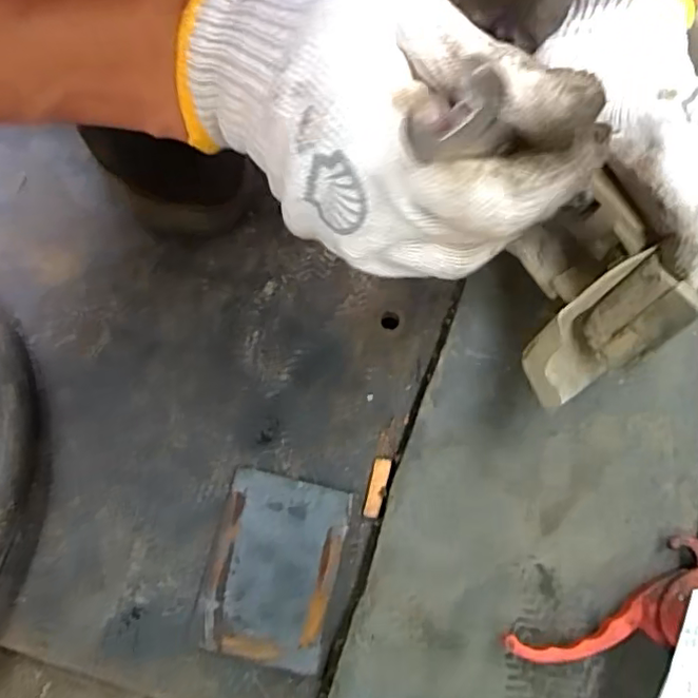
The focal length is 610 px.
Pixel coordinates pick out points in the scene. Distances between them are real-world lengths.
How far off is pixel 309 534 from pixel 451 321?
153mm

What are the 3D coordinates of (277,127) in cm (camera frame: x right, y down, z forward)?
(-2.4, -7.6, 21.1)

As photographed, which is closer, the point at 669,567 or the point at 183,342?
the point at 669,567

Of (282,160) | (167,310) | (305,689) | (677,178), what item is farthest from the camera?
(167,310)

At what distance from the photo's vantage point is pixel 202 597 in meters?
0.338

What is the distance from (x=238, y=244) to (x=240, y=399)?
0.105 metres

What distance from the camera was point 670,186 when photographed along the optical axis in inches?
10.42

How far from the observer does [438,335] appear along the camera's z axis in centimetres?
38.9

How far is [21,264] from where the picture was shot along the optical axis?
0.405 m

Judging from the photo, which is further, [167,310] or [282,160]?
[167,310]

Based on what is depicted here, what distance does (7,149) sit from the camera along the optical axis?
0.436 m

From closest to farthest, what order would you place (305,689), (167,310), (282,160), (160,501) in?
(282,160)
(305,689)
(160,501)
(167,310)

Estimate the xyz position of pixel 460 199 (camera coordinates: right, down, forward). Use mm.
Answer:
(35, -46, 191)

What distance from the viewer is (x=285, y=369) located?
15.06 inches

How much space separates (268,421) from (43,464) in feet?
0.444

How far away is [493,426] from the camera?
353 millimetres

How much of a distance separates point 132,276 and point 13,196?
0.109m

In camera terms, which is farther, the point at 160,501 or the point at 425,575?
the point at 160,501

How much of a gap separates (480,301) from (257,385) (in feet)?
0.482

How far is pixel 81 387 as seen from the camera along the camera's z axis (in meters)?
0.381

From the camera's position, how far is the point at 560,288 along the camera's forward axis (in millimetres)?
324

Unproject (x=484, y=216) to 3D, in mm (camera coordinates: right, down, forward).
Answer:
(43, -42, 193)

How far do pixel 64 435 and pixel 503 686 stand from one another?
284 millimetres
